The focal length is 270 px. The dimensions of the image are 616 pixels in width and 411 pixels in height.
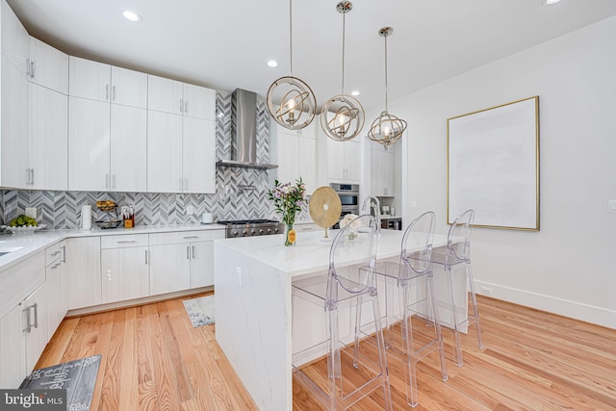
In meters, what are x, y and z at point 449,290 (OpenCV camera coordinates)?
(1.34, 0.81, 2.53)

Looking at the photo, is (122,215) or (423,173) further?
(423,173)

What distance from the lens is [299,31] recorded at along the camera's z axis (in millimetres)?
2611

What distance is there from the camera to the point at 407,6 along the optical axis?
2270mm

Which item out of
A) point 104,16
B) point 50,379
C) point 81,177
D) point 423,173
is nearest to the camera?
point 50,379

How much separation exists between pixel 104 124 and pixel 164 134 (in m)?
0.61

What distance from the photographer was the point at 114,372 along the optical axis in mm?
1860

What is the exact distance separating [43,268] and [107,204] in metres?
1.30

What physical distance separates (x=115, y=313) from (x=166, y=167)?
5.81ft

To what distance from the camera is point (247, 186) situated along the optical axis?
441 centimetres

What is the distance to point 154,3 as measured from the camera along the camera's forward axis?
2229 millimetres

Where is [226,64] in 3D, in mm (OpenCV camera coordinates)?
(-1000, -1739, 3262)

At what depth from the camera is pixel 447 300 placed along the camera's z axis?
255 cm

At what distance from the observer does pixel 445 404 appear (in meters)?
1.57

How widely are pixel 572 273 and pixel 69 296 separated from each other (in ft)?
16.8

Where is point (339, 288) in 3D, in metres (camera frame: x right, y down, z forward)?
(0.21, 0.55, 1.76)

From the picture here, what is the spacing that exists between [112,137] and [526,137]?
4.72 meters

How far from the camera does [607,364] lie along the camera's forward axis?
1.95 m

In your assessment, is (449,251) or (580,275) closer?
(449,251)

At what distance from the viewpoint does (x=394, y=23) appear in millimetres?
2494

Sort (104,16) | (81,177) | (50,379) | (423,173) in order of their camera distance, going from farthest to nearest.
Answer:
(423,173), (81,177), (104,16), (50,379)

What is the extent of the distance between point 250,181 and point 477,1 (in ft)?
11.5

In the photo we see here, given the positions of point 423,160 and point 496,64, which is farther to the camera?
point 423,160
